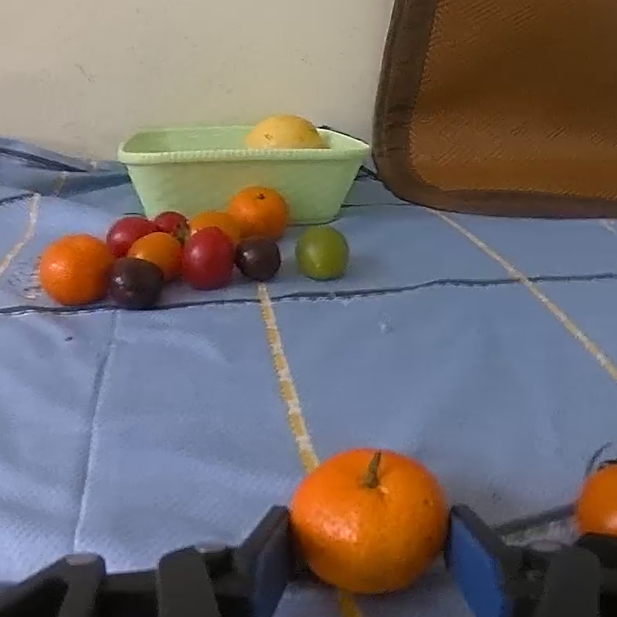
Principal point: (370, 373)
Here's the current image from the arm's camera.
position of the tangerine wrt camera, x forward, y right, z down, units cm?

(13.3, -0.2, 3.2)

